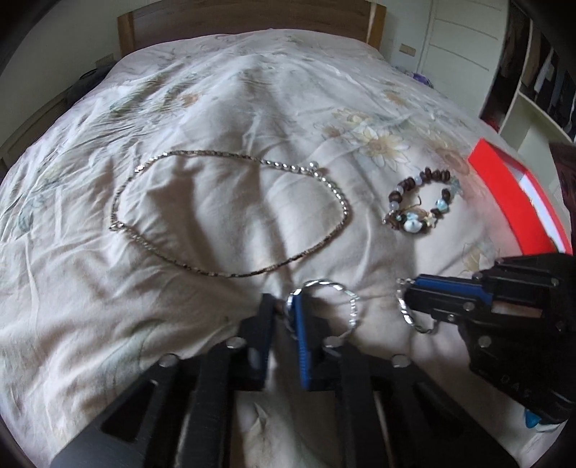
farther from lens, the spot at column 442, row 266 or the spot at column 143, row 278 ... The spot at column 442, row 266
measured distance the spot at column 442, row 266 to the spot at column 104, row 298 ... 19.4 centimetres
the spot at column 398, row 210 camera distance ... 14.2 centimetres
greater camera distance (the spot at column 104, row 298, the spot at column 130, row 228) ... The spot at column 130, row 228
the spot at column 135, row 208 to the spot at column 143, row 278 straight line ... 4.2 centimetres
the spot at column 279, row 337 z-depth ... 9.7 centimetres
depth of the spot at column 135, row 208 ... 10.0 centimetres
